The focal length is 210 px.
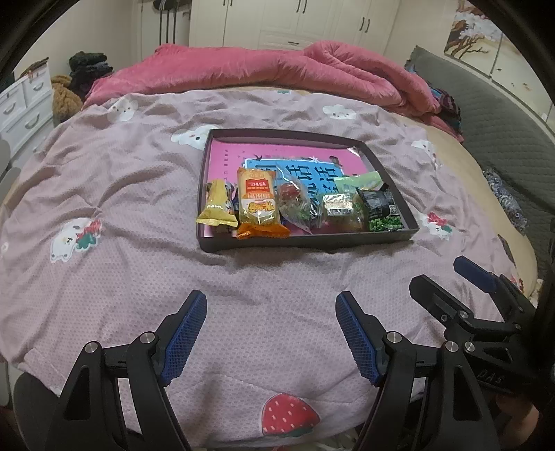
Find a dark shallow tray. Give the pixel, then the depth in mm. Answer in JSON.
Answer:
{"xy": [305, 244], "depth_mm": 236}

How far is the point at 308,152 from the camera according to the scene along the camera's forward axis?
14.41 inches

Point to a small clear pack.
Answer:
(338, 206)

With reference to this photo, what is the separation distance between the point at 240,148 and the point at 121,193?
0.676 feet

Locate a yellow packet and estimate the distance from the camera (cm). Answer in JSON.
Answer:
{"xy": [216, 208], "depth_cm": 20.2}

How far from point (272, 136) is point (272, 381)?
0.37 meters

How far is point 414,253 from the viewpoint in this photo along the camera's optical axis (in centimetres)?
26.7

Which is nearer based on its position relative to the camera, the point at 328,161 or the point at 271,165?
the point at 271,165

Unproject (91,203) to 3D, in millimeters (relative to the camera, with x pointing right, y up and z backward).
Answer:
(-276, 53, -234)

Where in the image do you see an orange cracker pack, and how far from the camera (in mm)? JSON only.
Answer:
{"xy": [258, 204], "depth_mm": 209}

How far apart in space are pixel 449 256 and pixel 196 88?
771mm

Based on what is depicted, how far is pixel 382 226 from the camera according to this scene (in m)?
0.25

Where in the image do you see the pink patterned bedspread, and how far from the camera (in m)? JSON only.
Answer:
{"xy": [139, 214], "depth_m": 0.235}

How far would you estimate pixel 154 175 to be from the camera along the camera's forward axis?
0.27 m

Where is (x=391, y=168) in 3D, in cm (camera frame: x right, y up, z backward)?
(23.5, 13.7, -36.2)

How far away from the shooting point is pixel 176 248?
0.21 m

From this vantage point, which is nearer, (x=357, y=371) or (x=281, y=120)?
(x=357, y=371)

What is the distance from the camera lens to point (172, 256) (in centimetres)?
20.6

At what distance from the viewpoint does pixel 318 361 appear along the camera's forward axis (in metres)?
0.18

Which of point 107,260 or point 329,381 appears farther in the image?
point 107,260

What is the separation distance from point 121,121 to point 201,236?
0.41 metres

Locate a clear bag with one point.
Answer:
(295, 204)

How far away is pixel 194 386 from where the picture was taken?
148 mm
